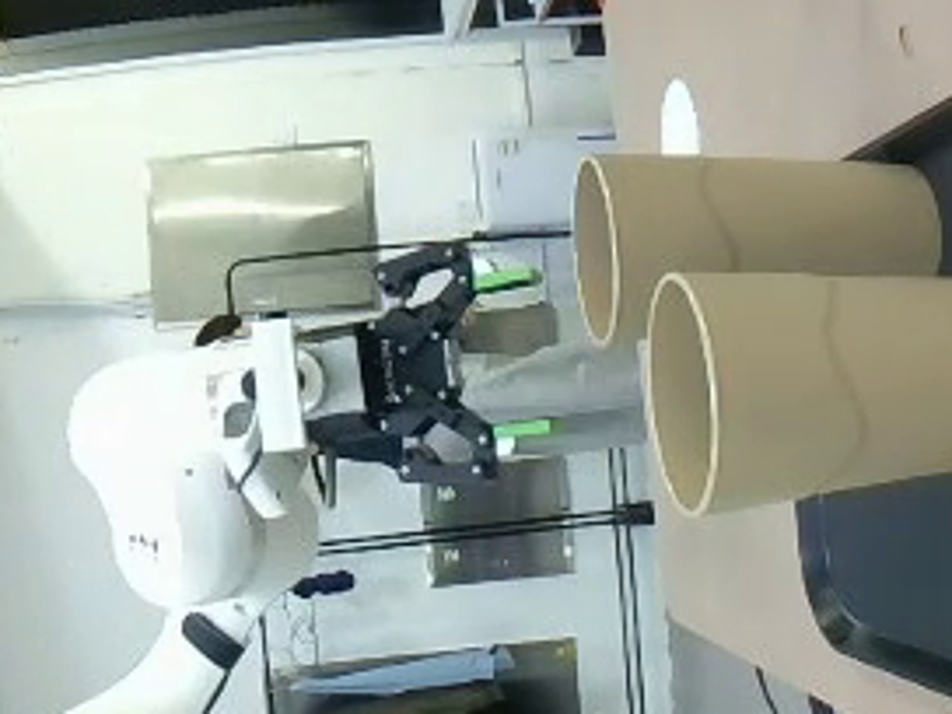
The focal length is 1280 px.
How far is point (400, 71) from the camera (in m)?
4.603
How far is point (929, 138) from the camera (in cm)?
52.4
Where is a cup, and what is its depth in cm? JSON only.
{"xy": [789, 383], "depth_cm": 40.3}
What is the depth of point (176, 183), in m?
4.509
